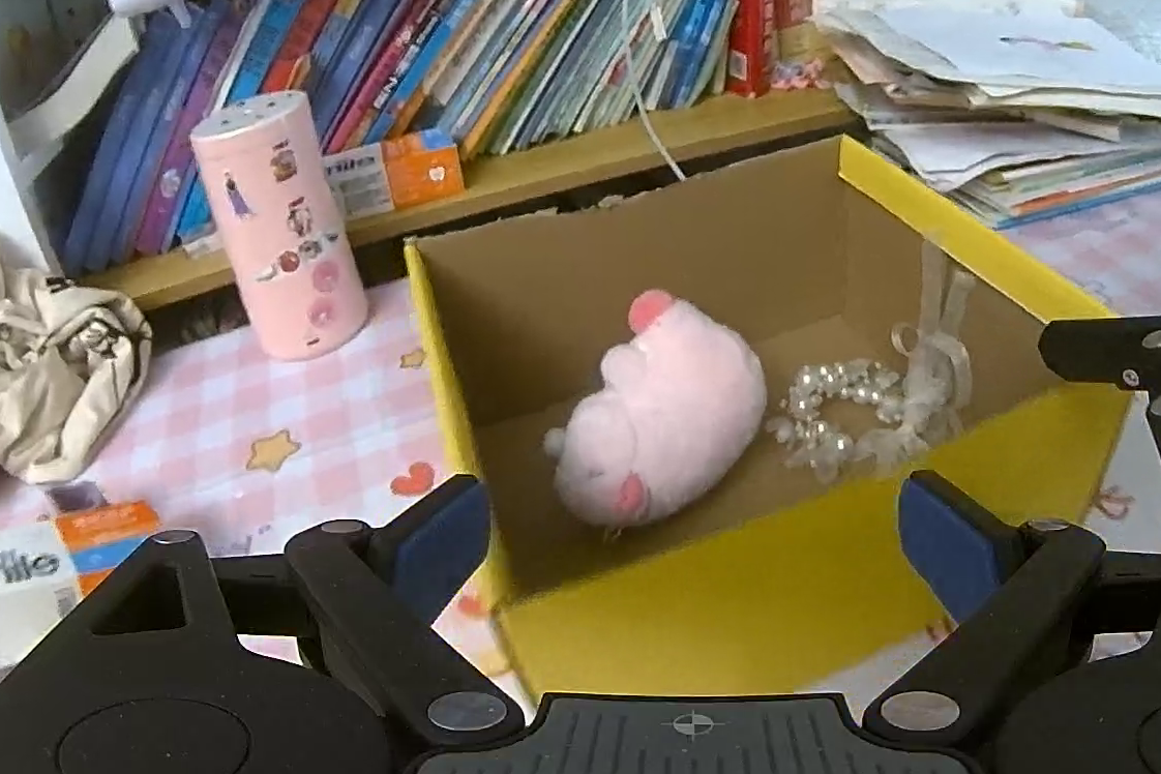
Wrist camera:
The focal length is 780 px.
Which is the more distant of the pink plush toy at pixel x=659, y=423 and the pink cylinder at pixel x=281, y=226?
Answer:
the pink cylinder
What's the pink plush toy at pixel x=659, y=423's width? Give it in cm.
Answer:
6.4 cm
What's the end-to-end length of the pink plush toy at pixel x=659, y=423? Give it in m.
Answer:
0.101 m
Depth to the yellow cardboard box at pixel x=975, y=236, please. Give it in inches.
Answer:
12.6 in
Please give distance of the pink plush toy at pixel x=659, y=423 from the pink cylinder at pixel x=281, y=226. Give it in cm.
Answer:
27.2 cm
